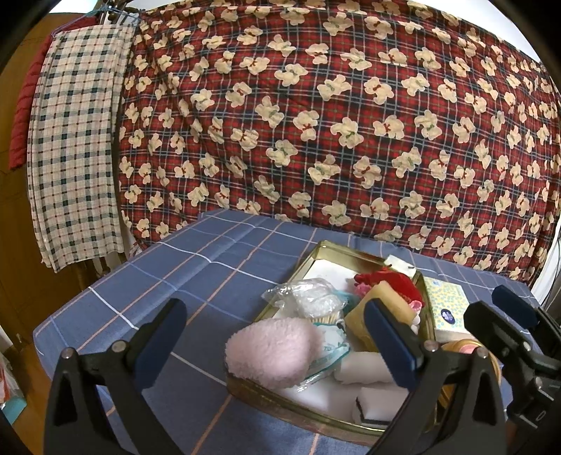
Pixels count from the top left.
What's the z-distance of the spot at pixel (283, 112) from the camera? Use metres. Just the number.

0.444

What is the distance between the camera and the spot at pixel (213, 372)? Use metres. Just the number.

0.182

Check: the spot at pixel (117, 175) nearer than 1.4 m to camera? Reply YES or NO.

YES

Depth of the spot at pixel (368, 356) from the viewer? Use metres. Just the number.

0.178

